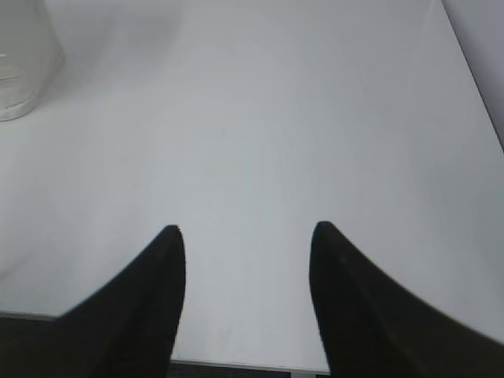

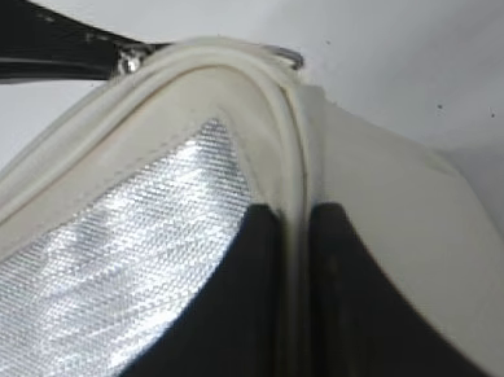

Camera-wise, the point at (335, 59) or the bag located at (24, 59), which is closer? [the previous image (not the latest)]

the bag located at (24, 59)

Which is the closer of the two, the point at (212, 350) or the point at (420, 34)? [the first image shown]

the point at (212, 350)

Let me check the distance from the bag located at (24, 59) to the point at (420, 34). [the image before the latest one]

44.1 cm

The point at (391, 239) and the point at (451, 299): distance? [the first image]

6.8 cm

